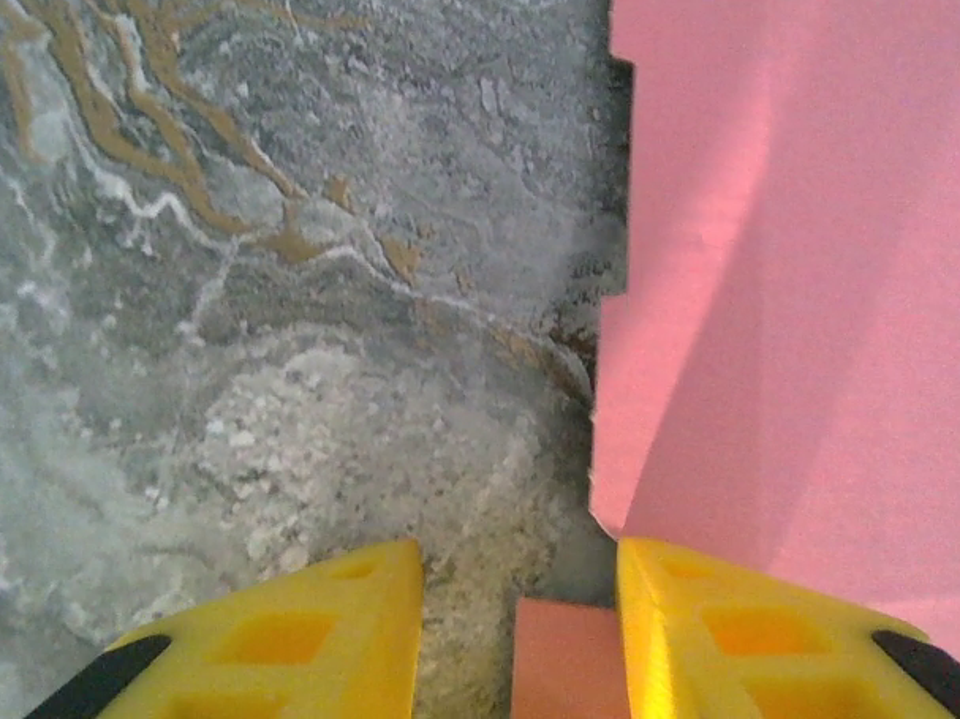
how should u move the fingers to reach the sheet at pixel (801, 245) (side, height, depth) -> right: 5.0 cm / up: 4.0 cm / forward: 3.8 cm
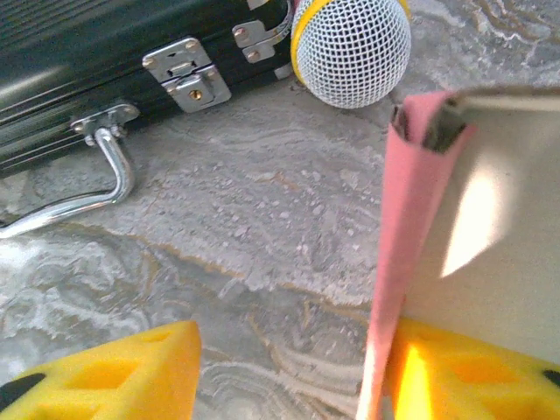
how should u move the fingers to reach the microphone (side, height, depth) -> right: 2.4 cm / up: 7.4 cm / forward: 7.7 cm
